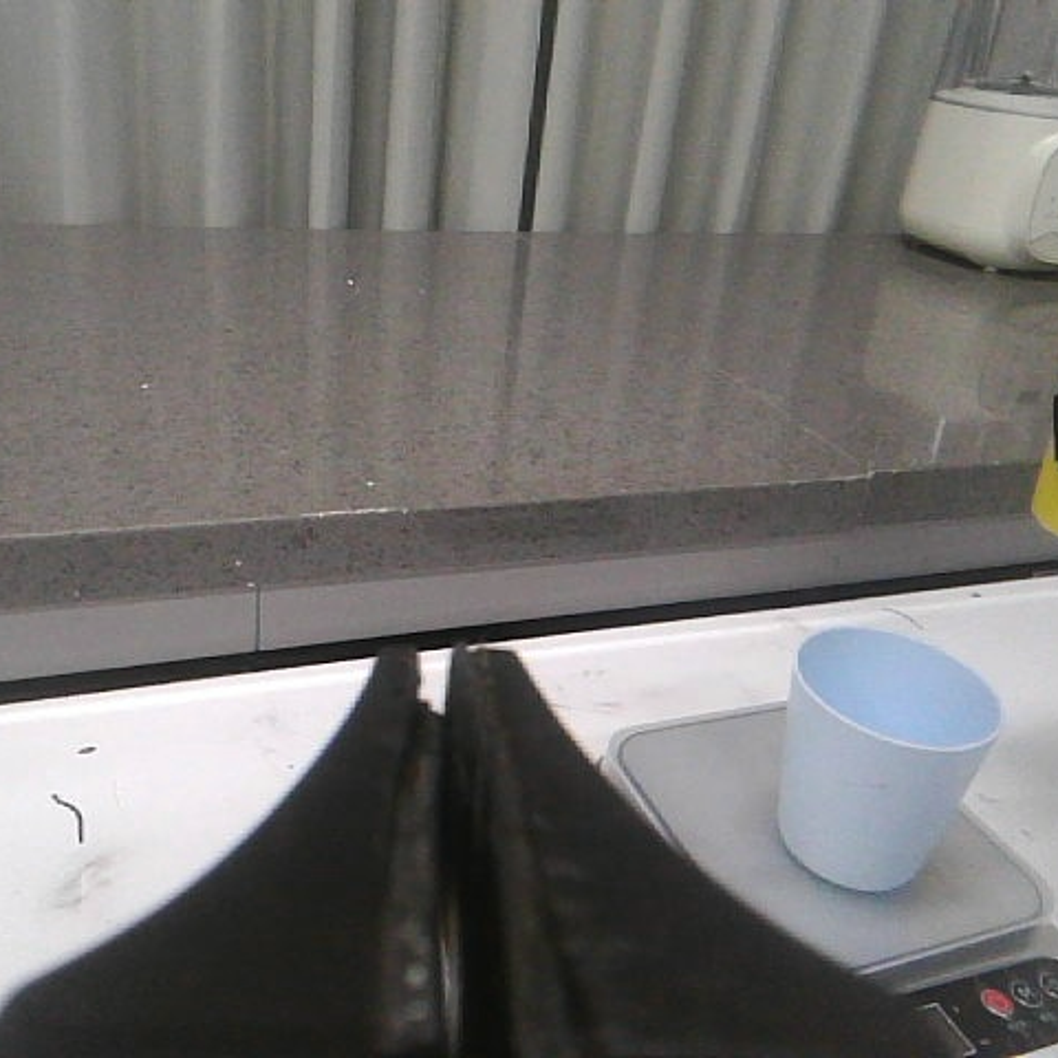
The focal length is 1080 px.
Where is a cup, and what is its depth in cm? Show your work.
Pixel: (876, 816)
Edges: (809, 870), (923, 641)
Size in pixels = √((923 − 809)² + (870 − 641)²) = 256 px
Real size ≈ 10.3 cm
Depth = focal length × real size / size in pixels = 1080 × 10.3 / 256 = 43.5 cm
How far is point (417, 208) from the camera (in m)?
1.174
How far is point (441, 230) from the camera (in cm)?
118.6
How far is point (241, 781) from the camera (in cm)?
51.3
